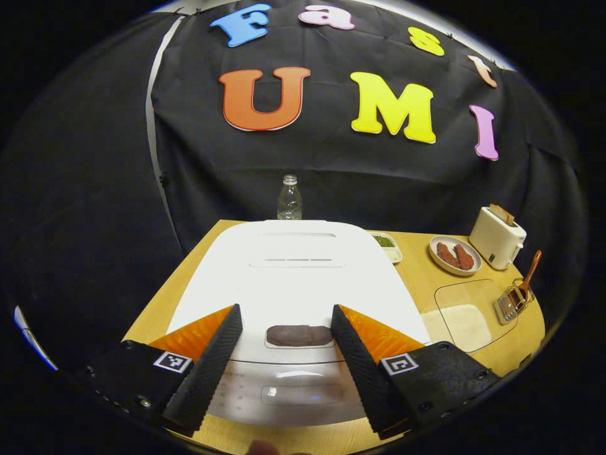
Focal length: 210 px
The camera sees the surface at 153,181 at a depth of 22.8 inches.
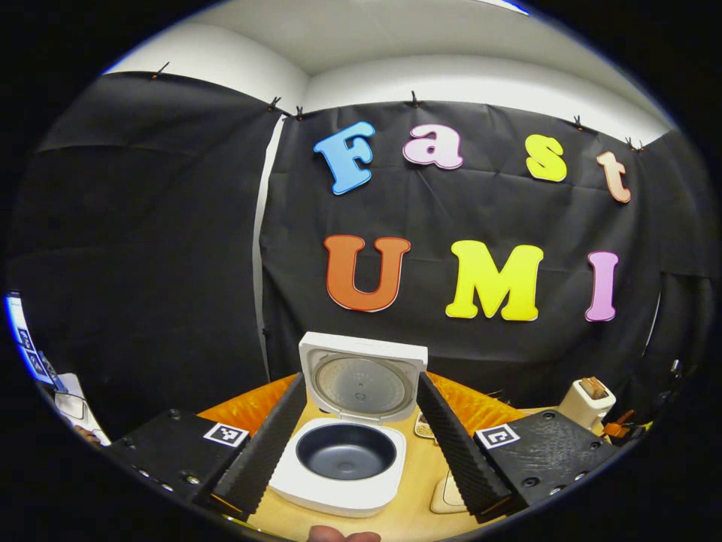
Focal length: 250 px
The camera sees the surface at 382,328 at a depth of 31.0 inches.
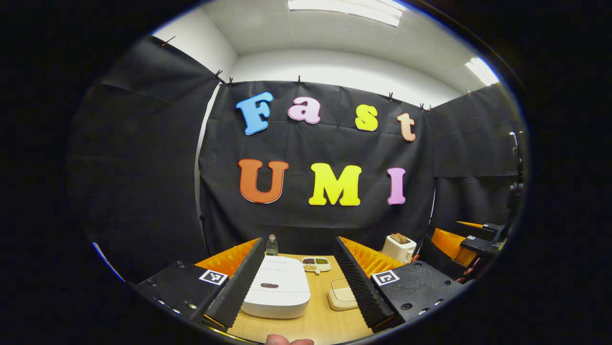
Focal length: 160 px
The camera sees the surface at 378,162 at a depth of 36.0 inches.
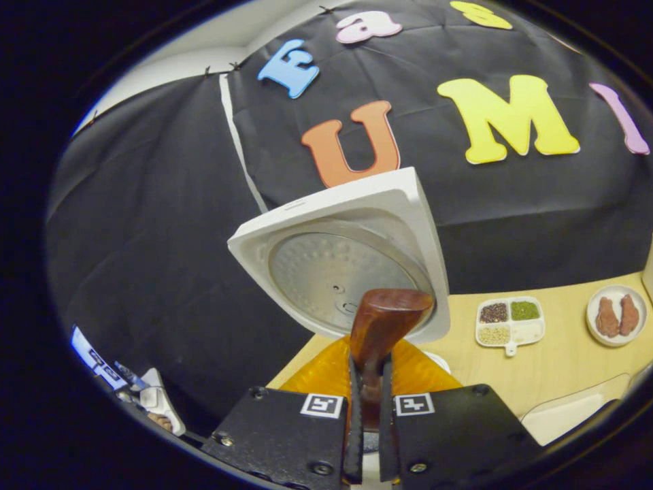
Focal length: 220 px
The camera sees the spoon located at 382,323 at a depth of 3.3 inches.
